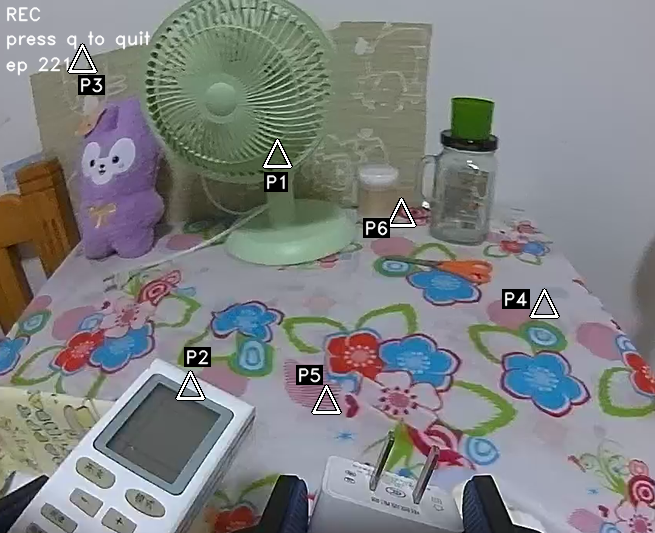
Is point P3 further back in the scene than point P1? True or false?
True
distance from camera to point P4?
~0.478 meters
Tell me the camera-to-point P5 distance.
~0.366 meters
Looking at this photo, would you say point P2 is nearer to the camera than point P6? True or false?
True
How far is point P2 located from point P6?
~0.576 meters
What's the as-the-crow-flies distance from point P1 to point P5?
~0.261 meters
